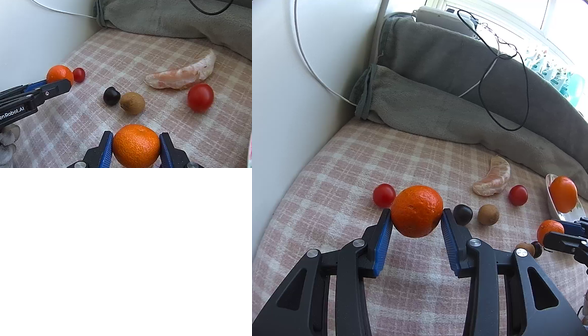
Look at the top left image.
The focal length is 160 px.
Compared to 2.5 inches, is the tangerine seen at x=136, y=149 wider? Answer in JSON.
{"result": false}
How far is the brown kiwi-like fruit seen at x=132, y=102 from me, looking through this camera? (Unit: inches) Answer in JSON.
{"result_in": 7.1}
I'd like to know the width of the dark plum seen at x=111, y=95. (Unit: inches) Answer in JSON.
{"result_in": 1.0}
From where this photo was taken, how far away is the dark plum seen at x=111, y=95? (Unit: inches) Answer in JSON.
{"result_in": 8.1}
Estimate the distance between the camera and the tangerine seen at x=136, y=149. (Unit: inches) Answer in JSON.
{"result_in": 4.0}
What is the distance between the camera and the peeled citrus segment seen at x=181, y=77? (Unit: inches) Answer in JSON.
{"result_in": 7.3}
